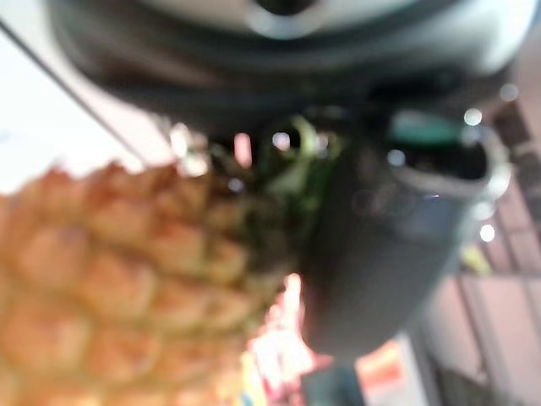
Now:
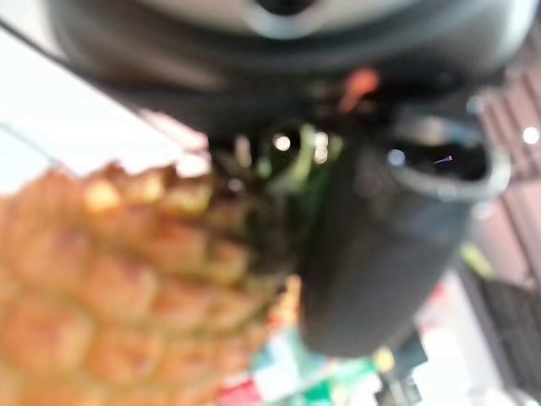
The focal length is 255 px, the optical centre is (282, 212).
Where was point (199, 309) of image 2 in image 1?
moved
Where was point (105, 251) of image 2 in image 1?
moved
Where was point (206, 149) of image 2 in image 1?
on the gripper
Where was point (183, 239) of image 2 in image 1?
moved
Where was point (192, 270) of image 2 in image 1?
moved
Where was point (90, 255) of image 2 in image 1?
moved
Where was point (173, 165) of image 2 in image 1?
on the gripper
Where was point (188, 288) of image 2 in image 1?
moved
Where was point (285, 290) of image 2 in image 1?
moved
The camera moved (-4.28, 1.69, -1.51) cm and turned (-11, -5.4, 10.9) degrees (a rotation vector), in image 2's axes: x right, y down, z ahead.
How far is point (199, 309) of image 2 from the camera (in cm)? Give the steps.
Match in image 1: it moved, so can't triangulate
Depth by eye ≈ 6.5 cm
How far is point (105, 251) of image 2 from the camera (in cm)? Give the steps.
Match in image 1: it moved, so can't triangulate
Depth by eye ≈ 5.9 cm
